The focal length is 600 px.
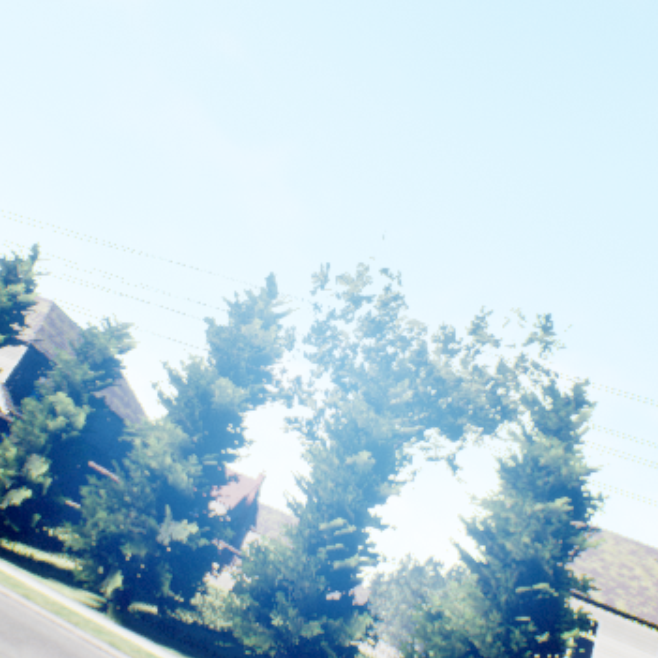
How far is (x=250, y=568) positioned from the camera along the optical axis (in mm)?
16968

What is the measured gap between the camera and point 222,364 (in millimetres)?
21354

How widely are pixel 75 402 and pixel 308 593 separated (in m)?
11.0

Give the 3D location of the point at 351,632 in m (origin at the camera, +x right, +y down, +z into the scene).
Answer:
(0.57, 8.21, 16.20)

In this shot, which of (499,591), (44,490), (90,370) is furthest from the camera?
(90,370)

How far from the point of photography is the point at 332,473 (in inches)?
723

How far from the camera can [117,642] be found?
14126mm

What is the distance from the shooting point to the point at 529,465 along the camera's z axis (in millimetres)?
18053

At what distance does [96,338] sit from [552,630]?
1748 centimetres

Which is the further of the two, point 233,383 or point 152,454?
point 233,383

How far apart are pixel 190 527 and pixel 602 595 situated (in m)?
18.1

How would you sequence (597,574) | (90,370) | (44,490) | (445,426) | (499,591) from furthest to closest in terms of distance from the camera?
(445,426)
(597,574)
(90,370)
(44,490)
(499,591)

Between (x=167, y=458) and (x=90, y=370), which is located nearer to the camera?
(x=167, y=458)

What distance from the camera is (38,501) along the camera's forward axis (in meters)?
20.1

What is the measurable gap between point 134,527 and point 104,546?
3.40ft

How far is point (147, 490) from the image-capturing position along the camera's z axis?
61.8ft

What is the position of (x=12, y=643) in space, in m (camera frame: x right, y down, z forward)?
(-5.54, 5.51, 10.34)

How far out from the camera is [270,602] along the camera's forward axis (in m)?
17.6

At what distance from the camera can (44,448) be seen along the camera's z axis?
2067cm

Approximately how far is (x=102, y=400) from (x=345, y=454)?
9895 millimetres

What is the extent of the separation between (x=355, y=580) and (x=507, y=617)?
4.18m

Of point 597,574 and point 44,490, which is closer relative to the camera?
point 44,490

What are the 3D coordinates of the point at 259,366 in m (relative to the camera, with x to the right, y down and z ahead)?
(-2.53, 1.40, 21.51)
